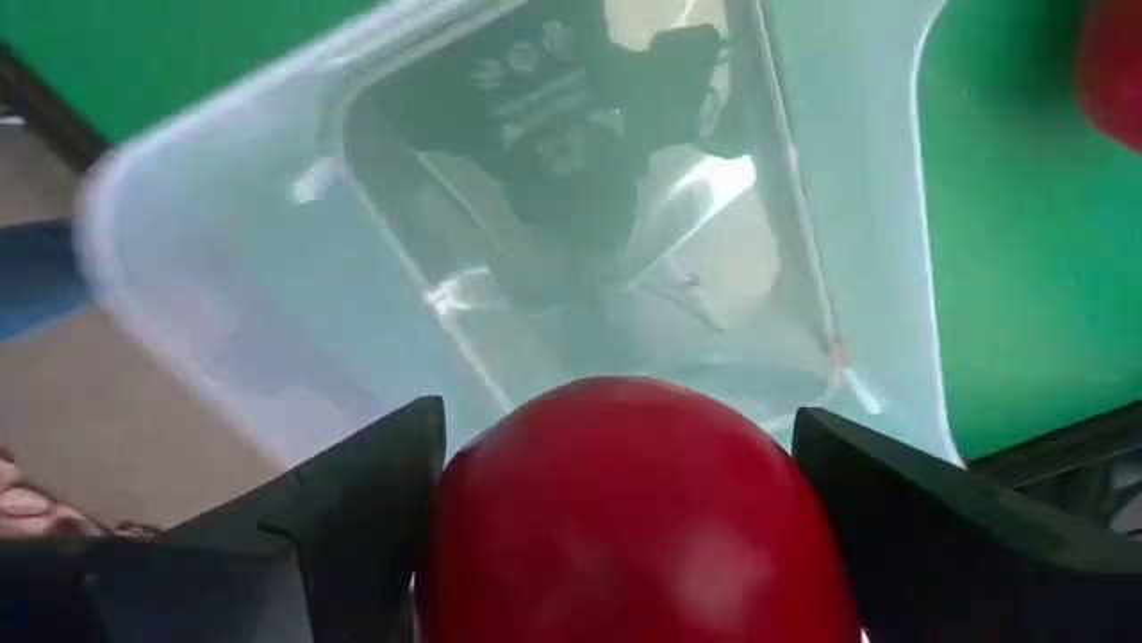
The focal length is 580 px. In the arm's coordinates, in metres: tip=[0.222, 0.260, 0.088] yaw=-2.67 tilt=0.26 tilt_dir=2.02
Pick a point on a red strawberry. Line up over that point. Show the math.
Red strawberry: at (623, 509)
Spot straight below the gripper: (608, 221)
Gap right in the picture ≈ -0.005 m, after correcting for the viewing angle (in raw pixels, the point is right of the landing spot)
Gap up in the picture ≈ 0.022 m, after correcting for the viewing angle (in raw pixels, the point is below the landing spot)
Picture right, in the arm's axes = (cos(yaw), sin(yaw)) = (cos(-2.67), sin(-2.67)) = (-0.891, -0.454)
Picture up, in the arm's axes = (-sin(yaw), cos(yaw)) = (0.454, -0.891)
Move = gap right × picture right + gap up × picture up = -0.005 × (-0.891, -0.454) + 0.022 × (0.454, -0.891) = (0.014, -0.017) m
New position = tip + move = (0.222, 0.260) + (0.014, -0.017) = (0.236, 0.243) m
Length of the move = √(0.014² + (-0.017)²) = 0.022 m
Lined up already (within 0.02 m)? 0.022 ≥ 0.02, so no
